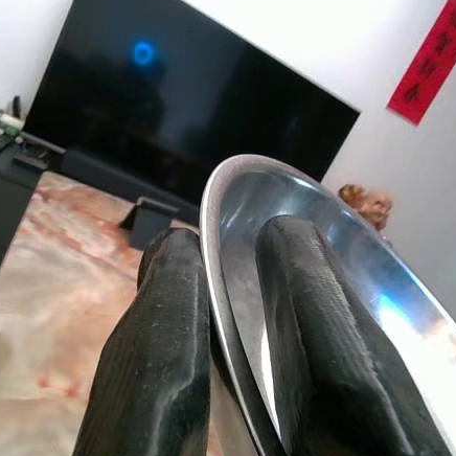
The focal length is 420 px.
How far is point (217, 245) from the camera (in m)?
0.097
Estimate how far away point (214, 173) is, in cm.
12.6
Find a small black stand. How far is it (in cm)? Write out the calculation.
Pixel: (150, 218)
Edge pixels: (130, 245), (160, 203)
Size in pixels = √((160 − 130)² + (245 − 203)²) = 52 px
True size ≈ 8.7 cm
Depth = focal length × true size ÷ size in pixels = 420 × 8.7 ÷ 52 = 70.3 cm
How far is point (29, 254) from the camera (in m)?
0.520
